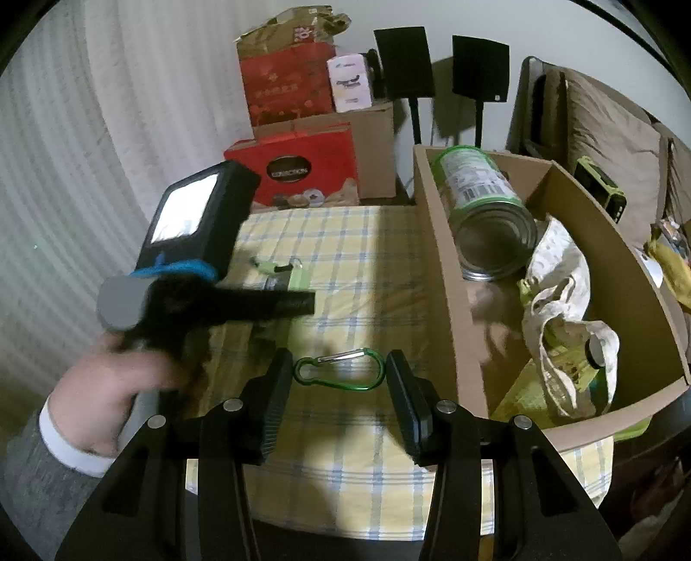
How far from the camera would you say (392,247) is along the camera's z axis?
12.45 inches

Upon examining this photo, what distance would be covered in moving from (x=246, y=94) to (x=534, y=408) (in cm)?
80.2

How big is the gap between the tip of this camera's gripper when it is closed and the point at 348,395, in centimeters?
9.0

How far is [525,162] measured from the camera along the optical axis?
0.283 meters

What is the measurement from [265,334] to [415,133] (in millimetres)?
777

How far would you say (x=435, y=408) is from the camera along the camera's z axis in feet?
0.246

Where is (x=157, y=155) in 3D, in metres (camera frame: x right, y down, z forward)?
(-0.321, -0.234, 0.350)

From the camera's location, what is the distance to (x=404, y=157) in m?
0.942

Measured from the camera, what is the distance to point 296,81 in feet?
1.669

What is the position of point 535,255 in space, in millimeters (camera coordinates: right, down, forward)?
(197, -31, 211)

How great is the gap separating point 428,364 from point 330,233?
21.6 centimetres

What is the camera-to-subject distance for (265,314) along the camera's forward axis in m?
0.147

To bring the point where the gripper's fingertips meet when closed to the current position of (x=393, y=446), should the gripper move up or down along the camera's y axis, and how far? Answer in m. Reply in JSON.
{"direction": "down", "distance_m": 0.082}

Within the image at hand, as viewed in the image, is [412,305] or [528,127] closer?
[412,305]

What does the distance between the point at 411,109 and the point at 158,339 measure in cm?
85.0

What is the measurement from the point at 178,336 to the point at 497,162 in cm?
40.8

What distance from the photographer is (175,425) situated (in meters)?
0.068

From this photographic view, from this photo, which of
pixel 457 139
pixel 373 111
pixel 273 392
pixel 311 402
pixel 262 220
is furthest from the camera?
pixel 457 139

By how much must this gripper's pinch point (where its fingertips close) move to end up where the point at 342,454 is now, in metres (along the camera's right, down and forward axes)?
(0.002, 0.088, 0.039)

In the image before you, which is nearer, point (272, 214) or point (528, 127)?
point (272, 214)

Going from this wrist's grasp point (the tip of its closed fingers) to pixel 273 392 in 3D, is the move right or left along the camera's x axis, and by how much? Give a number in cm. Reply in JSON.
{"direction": "left", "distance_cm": 2.4}

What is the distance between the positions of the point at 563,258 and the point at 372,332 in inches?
8.98

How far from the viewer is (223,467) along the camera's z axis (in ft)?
0.166

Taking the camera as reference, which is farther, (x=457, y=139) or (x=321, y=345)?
(x=457, y=139)

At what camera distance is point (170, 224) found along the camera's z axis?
5.28 inches

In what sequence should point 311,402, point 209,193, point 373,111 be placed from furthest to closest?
point 373,111
point 311,402
point 209,193

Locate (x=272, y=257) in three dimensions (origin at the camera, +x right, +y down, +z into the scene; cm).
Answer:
(-8.5, -3.8, 33.7)
